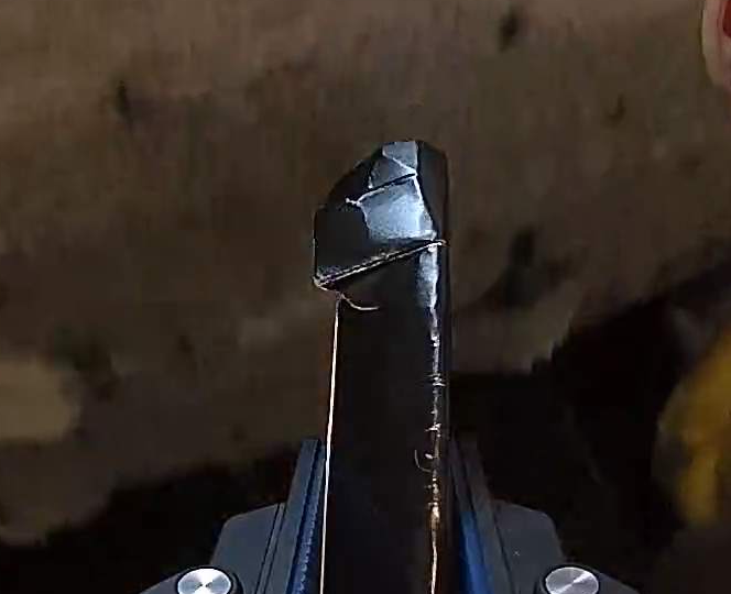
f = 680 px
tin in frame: NO
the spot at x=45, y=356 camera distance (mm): 181
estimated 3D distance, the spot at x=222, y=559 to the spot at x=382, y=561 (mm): 23
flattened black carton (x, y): x=390, y=350
